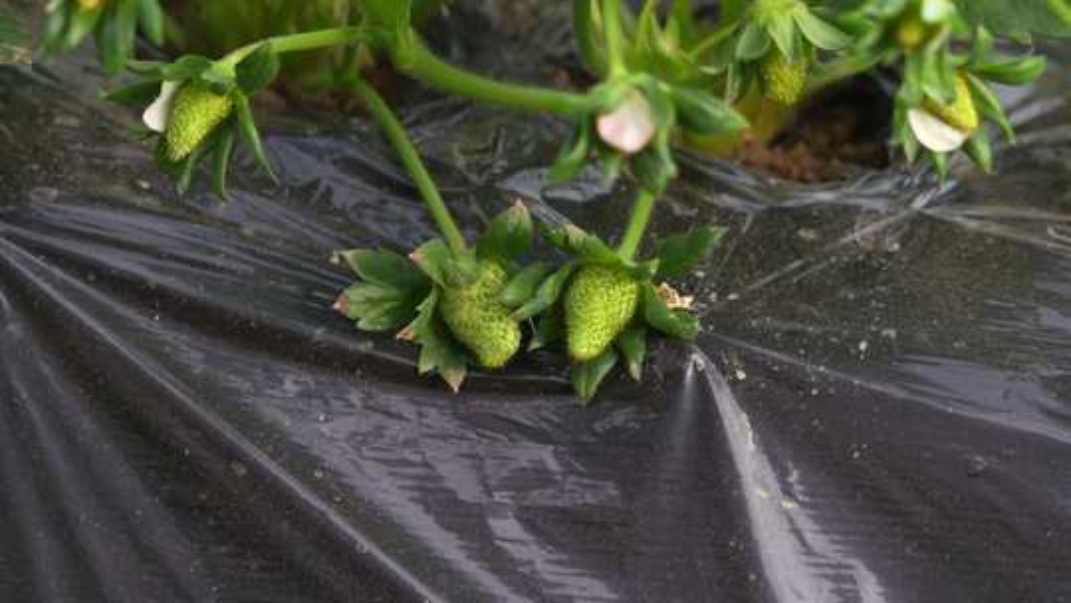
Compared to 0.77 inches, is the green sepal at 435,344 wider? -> no
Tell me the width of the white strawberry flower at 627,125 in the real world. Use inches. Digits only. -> 0.4
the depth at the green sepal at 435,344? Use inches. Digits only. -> 19.0
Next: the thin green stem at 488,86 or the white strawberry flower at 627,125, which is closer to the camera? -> white strawberry flower
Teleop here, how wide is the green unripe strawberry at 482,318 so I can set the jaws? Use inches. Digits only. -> 0.5
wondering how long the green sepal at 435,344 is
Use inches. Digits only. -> 0.8
